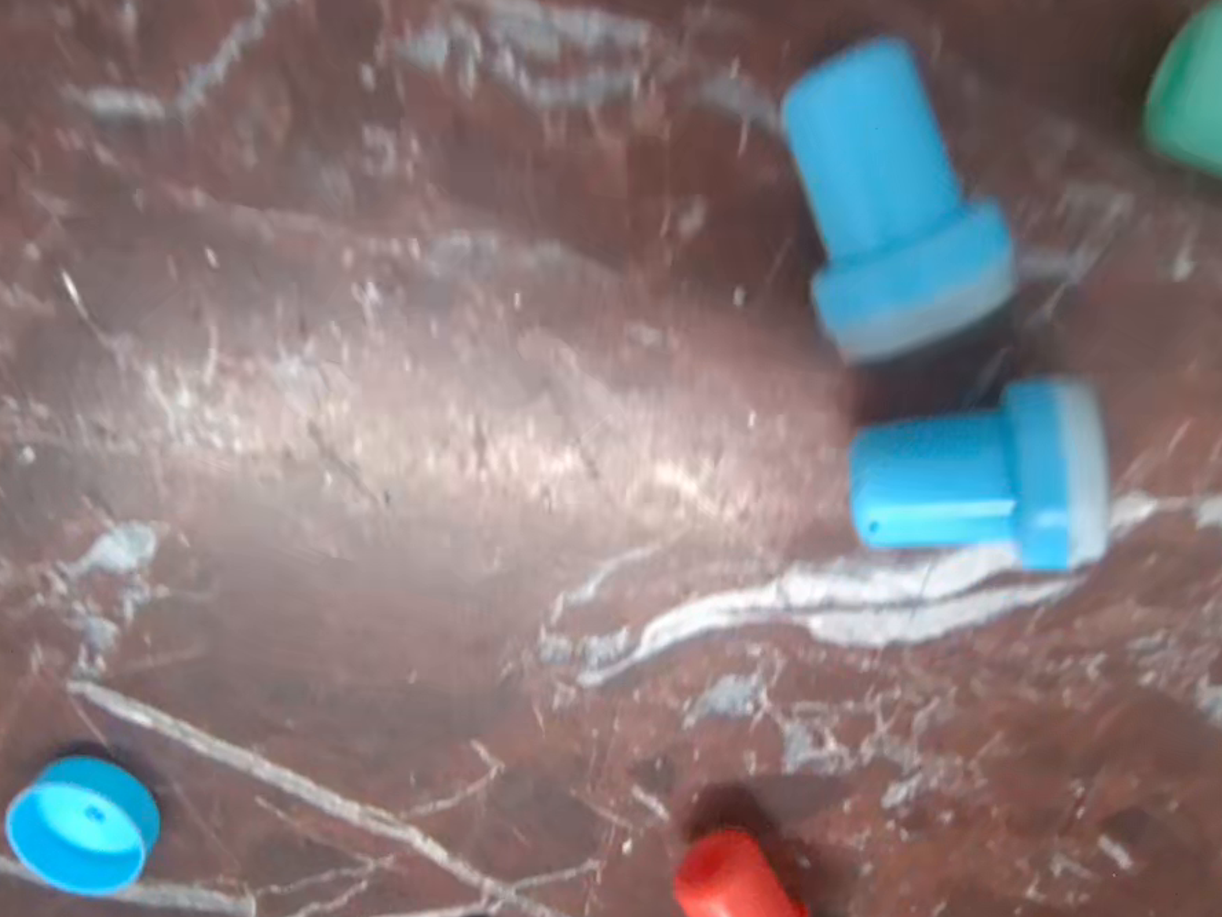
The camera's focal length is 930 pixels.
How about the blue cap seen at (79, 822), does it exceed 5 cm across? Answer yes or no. No.
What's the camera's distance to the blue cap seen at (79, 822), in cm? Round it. Approximately 19 cm.
